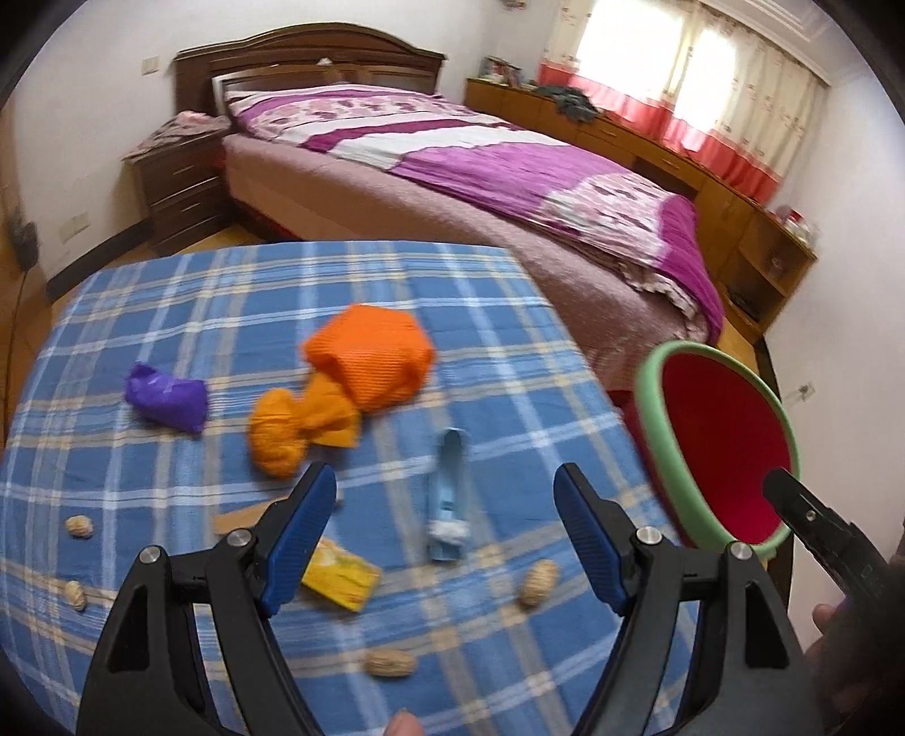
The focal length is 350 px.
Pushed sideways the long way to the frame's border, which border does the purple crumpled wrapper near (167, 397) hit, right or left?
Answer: right
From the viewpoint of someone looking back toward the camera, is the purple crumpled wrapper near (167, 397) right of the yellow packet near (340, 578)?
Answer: yes
